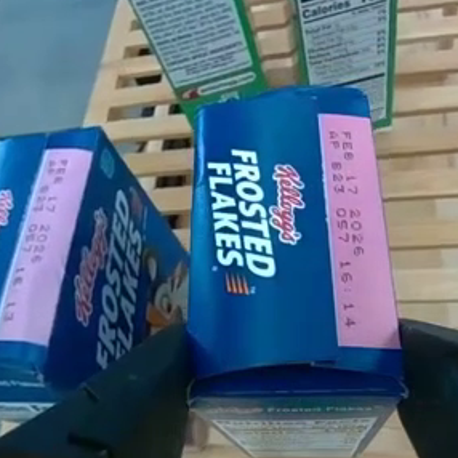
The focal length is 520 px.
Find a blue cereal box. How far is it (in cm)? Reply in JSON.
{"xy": [293, 268], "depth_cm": 9.9}
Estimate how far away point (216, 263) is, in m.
0.100
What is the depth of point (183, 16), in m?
0.207
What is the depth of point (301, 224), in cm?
10.3
